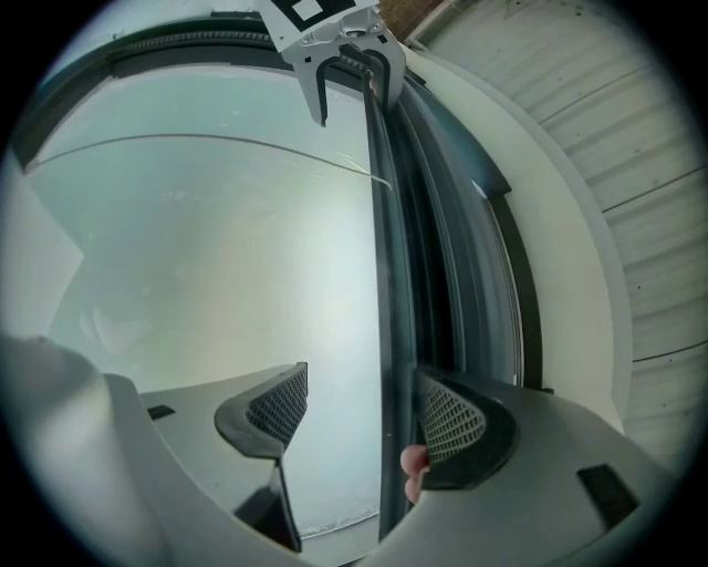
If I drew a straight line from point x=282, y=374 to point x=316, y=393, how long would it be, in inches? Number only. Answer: 2.6
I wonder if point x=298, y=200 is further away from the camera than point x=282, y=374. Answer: Yes.
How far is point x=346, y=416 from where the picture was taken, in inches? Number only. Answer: 5.4
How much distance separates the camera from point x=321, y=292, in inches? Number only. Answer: 6.1
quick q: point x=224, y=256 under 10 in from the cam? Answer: Yes.
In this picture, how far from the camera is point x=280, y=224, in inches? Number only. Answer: 5.9
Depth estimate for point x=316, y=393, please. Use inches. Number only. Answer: 5.2
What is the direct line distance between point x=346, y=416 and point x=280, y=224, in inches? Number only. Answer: 7.8
